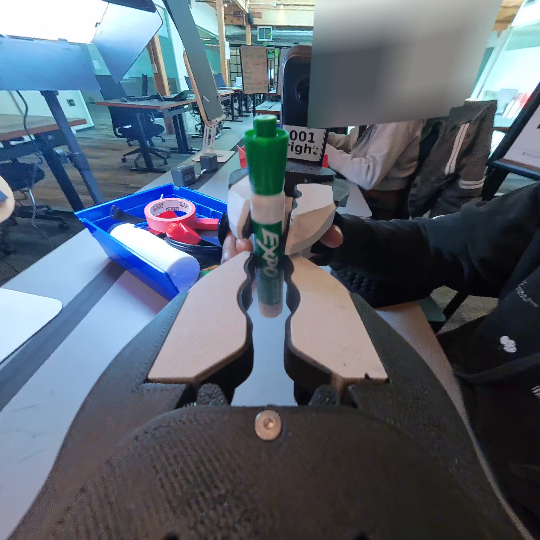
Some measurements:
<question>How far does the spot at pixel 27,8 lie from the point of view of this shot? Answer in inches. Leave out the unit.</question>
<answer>13.8</answer>
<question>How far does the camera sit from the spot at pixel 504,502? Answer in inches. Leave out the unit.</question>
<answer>8.5</answer>
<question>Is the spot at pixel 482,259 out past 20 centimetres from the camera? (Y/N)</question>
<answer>Y</answer>
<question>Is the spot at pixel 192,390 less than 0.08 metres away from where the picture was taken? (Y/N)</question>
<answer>Y</answer>
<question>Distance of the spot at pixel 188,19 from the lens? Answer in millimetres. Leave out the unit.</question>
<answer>873</answer>
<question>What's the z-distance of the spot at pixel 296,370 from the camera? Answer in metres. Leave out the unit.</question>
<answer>0.072</answer>
